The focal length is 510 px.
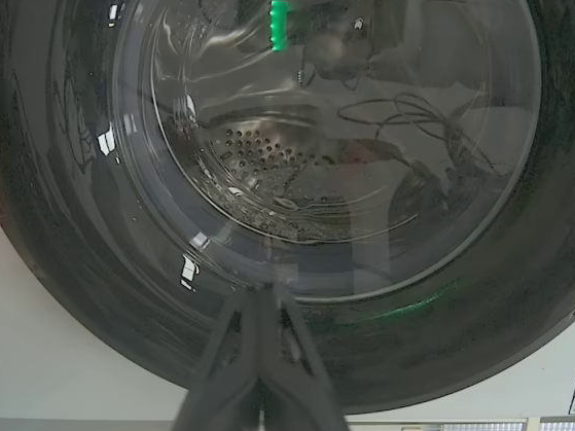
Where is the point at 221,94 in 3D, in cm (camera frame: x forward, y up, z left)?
(35.1, 8.5, 4.7)

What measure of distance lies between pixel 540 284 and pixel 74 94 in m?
0.33

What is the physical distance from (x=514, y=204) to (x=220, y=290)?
220 millimetres

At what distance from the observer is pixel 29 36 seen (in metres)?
0.29

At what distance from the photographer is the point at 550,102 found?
311 mm

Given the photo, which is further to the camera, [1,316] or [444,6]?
[1,316]

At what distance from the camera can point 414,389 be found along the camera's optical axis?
14.64 inches

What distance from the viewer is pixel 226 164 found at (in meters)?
0.37

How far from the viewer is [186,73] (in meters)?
0.34

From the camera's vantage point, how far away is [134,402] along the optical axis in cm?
46.0

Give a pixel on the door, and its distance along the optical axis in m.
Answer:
(326, 106), 0.347 m

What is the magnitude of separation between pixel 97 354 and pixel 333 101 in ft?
0.98

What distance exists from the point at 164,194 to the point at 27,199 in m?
0.10

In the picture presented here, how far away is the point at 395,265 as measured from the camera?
37.8cm

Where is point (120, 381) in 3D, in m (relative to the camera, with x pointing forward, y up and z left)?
(0.449, -0.151, 0.151)

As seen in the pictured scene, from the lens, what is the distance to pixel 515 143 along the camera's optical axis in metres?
0.33

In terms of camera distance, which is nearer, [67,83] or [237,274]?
[67,83]
